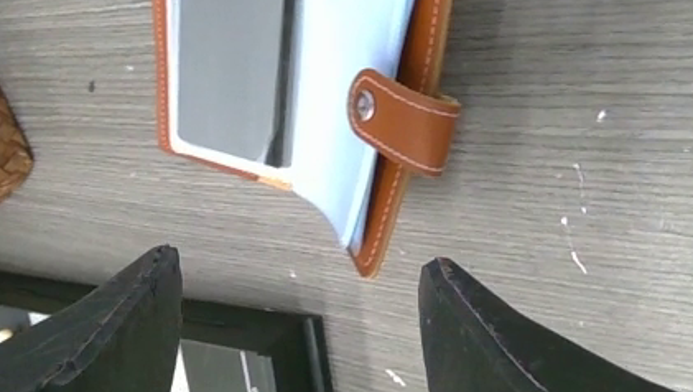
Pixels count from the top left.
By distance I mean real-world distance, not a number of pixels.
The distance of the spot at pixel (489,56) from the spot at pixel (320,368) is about 15.3 centimeters.
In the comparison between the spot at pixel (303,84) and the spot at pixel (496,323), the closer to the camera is the spot at pixel (496,323).
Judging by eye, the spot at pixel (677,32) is 21.1 centimeters from the camera.
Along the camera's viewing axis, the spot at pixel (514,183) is 24.9 centimeters out.
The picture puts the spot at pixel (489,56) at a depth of 24.1 centimeters.
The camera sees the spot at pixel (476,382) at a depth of 9.7 centimeters.
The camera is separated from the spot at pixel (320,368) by 31.1 centimeters.
